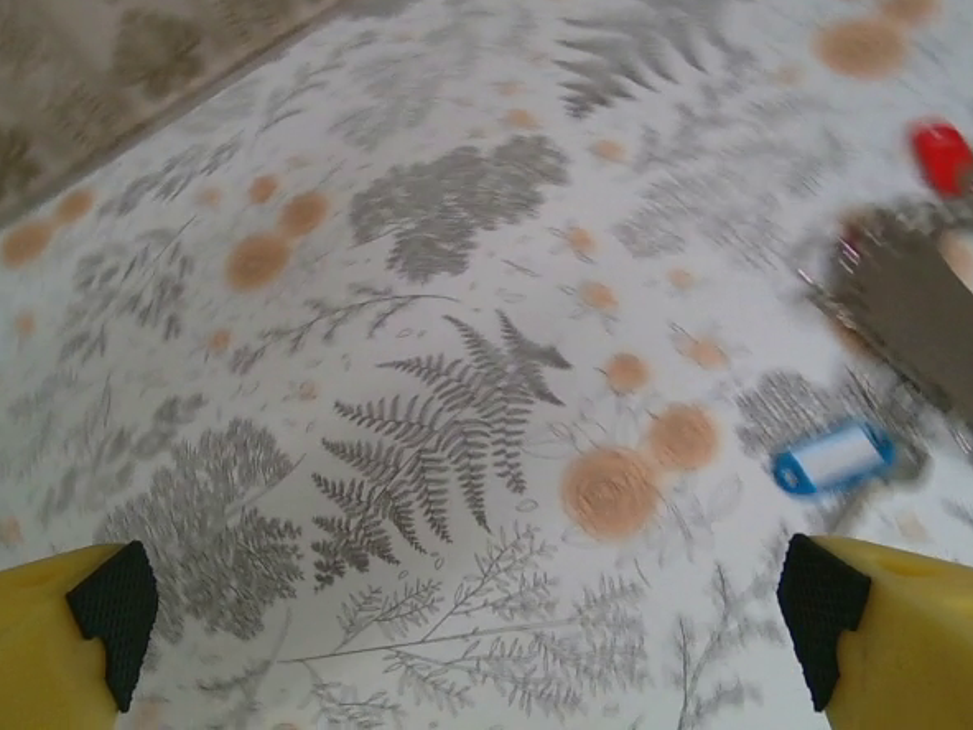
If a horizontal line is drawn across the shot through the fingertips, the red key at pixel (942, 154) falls above it.
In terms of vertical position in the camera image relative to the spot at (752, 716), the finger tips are further up.
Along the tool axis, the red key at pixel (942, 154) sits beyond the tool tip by 0.254m.
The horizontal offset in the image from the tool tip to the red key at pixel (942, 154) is 0.240m right.
